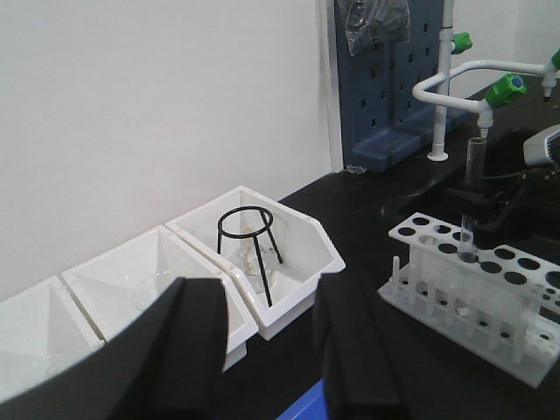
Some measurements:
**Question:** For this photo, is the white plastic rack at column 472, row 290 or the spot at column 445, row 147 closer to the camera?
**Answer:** the white plastic rack at column 472, row 290

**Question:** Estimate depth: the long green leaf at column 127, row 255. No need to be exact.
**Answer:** can't see any long green leaf

